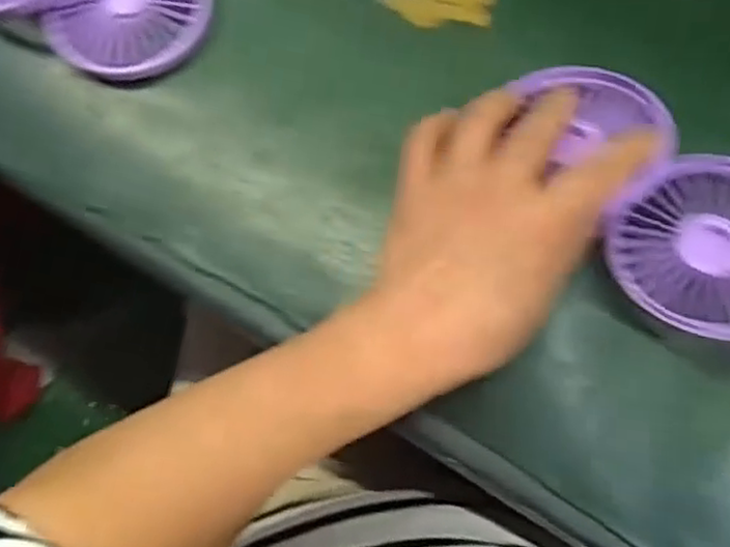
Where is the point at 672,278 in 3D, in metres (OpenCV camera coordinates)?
(0.137, 0.000, 0.319)

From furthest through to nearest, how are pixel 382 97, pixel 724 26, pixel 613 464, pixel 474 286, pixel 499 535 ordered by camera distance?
pixel 724 26 > pixel 382 97 > pixel 499 535 > pixel 613 464 > pixel 474 286

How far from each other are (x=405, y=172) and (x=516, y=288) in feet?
0.245

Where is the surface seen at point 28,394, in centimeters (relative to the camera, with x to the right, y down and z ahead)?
(-49.7, 17.2, 106.5)

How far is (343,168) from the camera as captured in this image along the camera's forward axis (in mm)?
383

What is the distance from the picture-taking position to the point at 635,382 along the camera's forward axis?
0.332 metres

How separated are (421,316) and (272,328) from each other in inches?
3.40

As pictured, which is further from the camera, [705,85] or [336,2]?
[705,85]

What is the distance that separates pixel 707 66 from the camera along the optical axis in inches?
22.48

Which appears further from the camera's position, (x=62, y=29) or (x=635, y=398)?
(x=62, y=29)

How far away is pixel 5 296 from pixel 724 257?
3.147 ft

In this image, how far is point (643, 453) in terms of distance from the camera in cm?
32.7

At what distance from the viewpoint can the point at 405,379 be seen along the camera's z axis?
28.8 cm

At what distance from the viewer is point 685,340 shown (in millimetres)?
331

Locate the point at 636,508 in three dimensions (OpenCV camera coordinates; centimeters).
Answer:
(11.8, 9.9, 32.3)

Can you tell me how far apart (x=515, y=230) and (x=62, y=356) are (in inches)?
36.89

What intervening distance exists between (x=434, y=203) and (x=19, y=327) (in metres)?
0.906

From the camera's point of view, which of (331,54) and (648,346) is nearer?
(648,346)

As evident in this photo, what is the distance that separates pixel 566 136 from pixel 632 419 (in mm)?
133

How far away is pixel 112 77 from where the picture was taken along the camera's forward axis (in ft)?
1.209

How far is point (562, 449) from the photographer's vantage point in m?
0.331

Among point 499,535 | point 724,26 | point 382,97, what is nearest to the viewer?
point 499,535

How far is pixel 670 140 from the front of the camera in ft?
1.047
